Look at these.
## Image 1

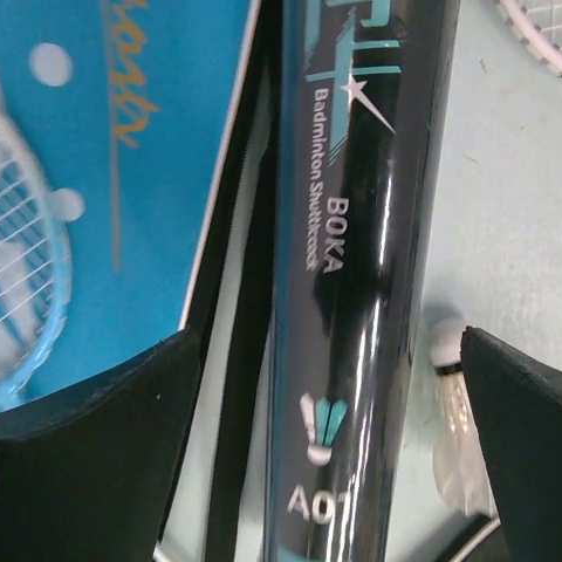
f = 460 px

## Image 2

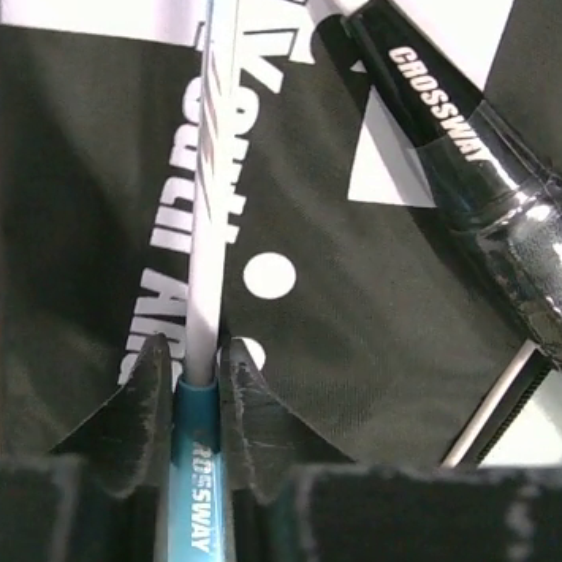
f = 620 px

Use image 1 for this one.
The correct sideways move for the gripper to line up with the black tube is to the right.
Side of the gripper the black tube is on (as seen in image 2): right
